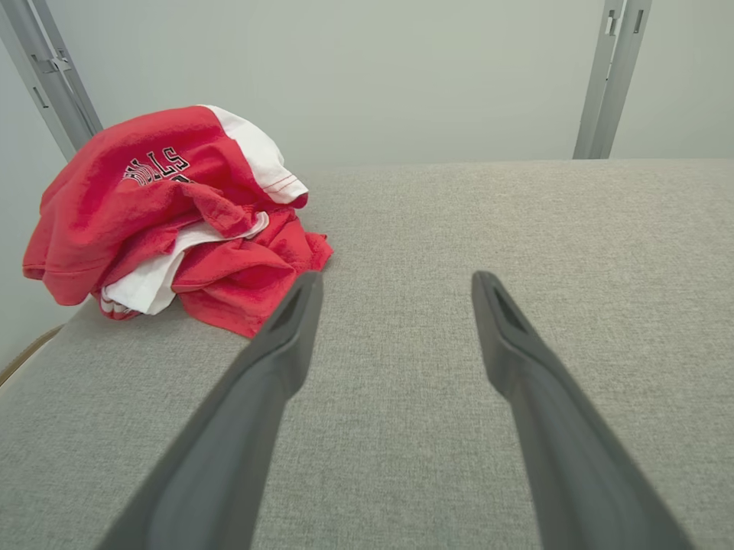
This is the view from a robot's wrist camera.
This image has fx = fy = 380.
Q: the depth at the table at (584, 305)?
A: approx. 23.6 centimeters
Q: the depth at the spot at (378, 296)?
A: approx. 26.6 centimeters
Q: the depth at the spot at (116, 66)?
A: approx. 70.4 centimeters
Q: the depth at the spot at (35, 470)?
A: approx. 20.6 centimeters
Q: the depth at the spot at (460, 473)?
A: approx. 17.7 centimeters
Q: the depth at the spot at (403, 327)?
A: approx. 24.2 centimeters
